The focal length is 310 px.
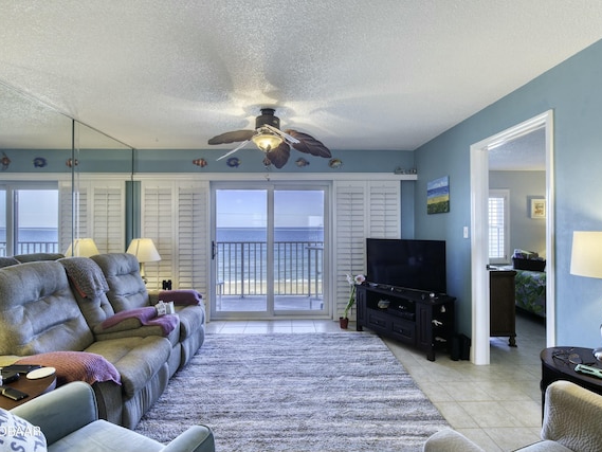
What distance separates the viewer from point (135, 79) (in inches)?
91.9

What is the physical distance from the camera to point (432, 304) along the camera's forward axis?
3.29 m

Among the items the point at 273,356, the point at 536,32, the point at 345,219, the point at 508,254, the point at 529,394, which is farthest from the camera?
the point at 508,254

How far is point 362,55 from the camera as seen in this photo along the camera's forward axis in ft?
6.67

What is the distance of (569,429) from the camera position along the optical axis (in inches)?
52.7

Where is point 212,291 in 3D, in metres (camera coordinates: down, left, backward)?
(0.97, 1.32, -4.55)

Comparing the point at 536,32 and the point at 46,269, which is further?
the point at 46,269

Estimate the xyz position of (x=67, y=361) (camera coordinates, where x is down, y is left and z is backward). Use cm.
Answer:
(75, 130, -169)

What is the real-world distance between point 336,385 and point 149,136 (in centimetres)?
352

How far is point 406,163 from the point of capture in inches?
185

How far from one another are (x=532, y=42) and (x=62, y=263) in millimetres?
3703

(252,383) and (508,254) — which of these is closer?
(252,383)

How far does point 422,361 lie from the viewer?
3260mm

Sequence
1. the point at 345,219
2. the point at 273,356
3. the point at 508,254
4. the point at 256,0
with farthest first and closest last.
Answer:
the point at 508,254
the point at 345,219
the point at 273,356
the point at 256,0

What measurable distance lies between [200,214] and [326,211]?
186cm

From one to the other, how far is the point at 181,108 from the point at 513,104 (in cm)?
292

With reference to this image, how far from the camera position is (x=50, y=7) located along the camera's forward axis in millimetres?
1550

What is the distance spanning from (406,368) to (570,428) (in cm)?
182

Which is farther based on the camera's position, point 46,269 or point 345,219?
point 345,219

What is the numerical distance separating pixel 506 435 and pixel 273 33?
9.64ft

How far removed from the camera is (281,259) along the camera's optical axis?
4.85 metres

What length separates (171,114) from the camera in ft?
10.1

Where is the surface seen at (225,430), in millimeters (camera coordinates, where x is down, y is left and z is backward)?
(1381, 510, -2084)
